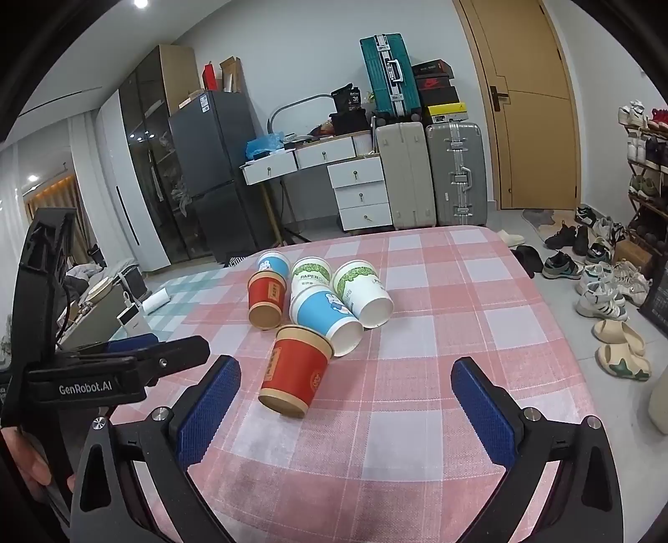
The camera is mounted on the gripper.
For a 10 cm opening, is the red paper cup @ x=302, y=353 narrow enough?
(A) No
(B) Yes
B
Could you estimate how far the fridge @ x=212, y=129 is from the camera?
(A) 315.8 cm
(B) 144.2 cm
B
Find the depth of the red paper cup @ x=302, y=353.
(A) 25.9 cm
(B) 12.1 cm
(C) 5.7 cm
A
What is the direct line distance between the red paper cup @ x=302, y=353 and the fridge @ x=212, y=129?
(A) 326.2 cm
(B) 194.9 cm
B
